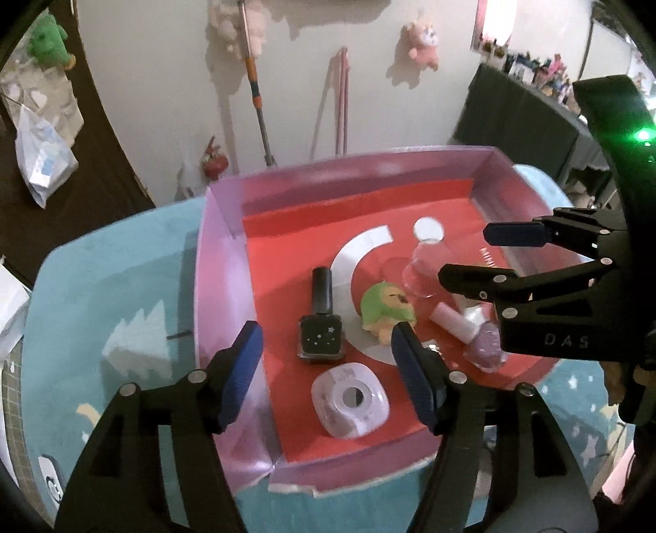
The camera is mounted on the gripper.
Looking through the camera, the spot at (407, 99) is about 103.9 cm away.
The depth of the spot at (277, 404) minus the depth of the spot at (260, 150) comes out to -95.8 cm.
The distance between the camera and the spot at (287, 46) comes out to 72.1 cm.
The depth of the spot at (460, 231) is 24.3 cm.
